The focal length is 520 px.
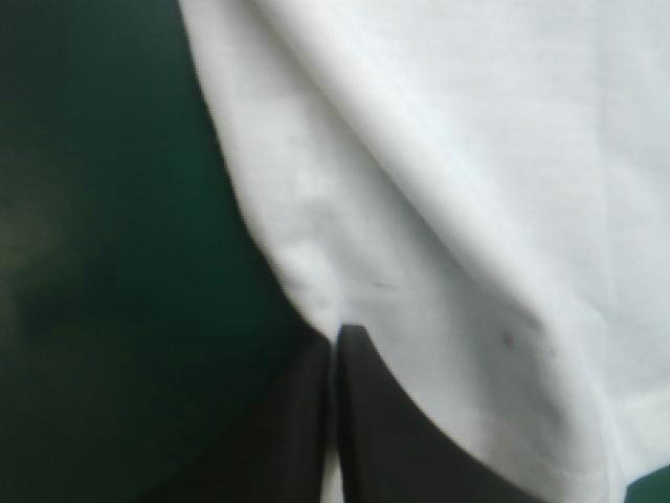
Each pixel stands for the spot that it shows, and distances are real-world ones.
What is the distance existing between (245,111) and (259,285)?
1.48 inches

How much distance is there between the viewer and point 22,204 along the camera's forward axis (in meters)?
0.101

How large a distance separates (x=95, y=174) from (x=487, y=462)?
0.378 feet

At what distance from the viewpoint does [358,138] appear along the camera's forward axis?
0.355 ft

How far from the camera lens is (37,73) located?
0.096 m

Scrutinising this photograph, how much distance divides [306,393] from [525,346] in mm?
62

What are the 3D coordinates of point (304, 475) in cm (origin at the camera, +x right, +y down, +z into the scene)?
(-0.3, 3.1, 6.4)

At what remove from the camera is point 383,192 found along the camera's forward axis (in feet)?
0.367

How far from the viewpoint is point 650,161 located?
0.406ft

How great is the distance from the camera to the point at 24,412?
11.3 cm

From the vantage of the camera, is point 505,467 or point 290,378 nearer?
point 290,378

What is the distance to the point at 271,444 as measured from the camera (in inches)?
2.80

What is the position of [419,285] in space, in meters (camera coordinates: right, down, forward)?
(0.020, 0.014, 0.118)

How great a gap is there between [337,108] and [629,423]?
0.380 ft

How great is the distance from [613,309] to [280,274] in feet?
0.279

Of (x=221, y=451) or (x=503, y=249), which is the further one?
(x=503, y=249)

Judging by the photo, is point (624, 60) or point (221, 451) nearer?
point (221, 451)

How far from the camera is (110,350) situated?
113mm

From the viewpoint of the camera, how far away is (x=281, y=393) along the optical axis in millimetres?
86

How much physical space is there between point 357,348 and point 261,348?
27mm

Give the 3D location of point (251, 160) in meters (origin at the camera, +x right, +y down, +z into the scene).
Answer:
(-0.016, -0.013, 0.104)
